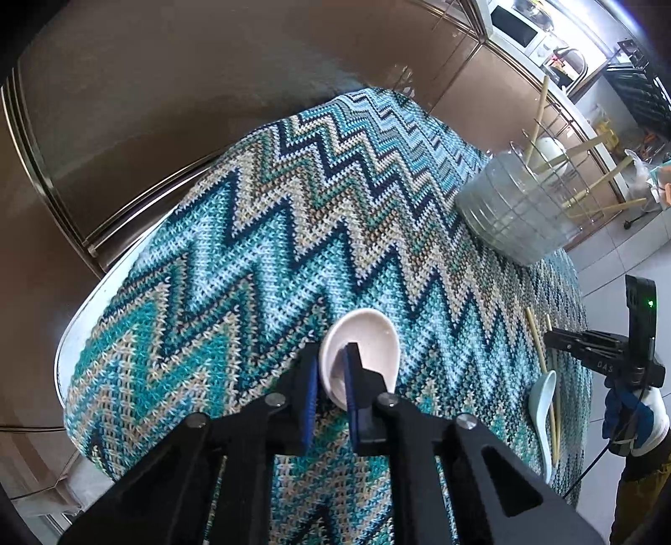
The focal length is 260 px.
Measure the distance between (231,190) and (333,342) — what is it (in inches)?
4.22

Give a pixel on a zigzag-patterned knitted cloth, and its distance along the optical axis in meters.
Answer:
[260,234], 0.142 meters

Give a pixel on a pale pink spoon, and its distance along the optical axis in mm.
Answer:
(369, 348), 126 mm

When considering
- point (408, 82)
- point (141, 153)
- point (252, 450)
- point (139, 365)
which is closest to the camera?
point (252, 450)

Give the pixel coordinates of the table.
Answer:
(84, 310)

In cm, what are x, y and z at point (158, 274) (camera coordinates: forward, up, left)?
(10.9, 0.4, 8.7)

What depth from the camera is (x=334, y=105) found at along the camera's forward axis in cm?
24.3

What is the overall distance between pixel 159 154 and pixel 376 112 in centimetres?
26.7

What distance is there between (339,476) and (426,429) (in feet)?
0.232

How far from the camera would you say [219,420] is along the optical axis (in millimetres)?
67

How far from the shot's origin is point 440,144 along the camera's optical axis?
0.313 m

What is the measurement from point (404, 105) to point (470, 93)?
0.723m

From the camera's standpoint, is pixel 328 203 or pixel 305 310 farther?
pixel 328 203

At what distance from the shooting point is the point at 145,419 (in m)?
0.080

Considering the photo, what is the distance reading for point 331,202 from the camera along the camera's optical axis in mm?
173

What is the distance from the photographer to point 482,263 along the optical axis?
0.217 metres

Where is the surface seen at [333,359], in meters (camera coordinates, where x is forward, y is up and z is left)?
(0.113, -0.035, -0.001)

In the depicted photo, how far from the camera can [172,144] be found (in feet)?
0.499

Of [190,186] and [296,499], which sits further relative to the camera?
[190,186]

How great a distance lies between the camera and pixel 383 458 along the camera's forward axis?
0.366ft
